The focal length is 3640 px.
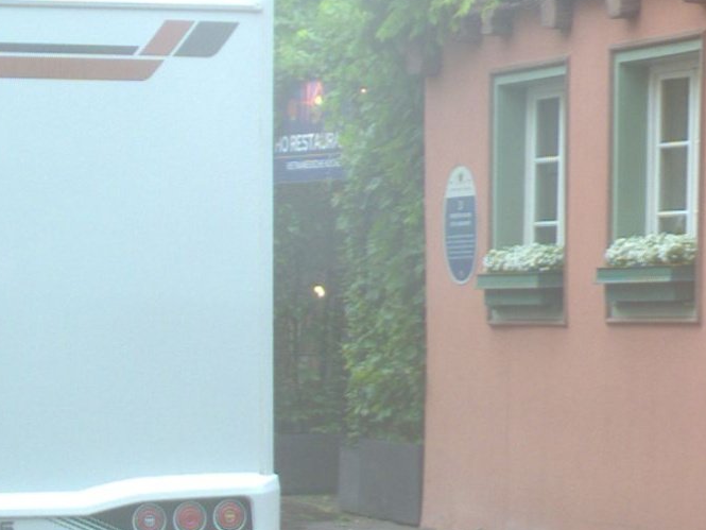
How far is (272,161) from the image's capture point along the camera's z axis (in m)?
11.6

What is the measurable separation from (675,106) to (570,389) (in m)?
1.72

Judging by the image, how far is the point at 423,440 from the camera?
20.9m

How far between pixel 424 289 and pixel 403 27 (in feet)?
4.89

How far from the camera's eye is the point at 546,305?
18.8 meters

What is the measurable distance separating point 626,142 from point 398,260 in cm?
381

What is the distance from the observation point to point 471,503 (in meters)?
20.0

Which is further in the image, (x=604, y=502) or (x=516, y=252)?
(x=516, y=252)

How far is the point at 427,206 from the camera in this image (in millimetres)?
20750

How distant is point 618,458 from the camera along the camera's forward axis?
18038mm

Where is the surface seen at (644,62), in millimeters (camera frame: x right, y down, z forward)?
(1426, -986, 17777)

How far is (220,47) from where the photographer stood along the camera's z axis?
11585 millimetres

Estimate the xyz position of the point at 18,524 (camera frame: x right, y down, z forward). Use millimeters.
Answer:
(-1030, 793, 11259)

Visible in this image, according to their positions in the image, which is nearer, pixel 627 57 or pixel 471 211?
pixel 627 57

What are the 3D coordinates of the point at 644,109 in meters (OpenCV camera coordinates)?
(1.43, -0.75, 17.76)

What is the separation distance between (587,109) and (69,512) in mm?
8277

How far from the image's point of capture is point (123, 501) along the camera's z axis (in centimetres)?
1142

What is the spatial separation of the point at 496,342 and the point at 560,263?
130 cm

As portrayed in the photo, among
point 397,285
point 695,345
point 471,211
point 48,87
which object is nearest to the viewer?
point 48,87

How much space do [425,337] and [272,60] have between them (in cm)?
922

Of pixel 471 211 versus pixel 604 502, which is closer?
pixel 604 502

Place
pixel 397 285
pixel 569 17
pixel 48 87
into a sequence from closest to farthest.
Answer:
pixel 48 87, pixel 569 17, pixel 397 285

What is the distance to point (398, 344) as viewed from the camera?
21.0 metres
